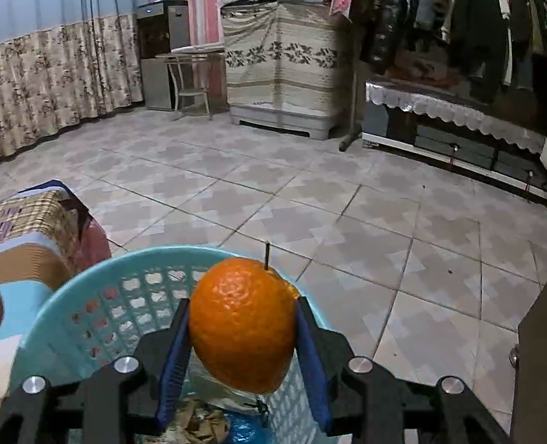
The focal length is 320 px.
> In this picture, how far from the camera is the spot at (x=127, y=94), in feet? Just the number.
8.6
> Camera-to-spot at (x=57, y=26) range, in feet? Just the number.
5.8
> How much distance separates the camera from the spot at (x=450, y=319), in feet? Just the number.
2.7
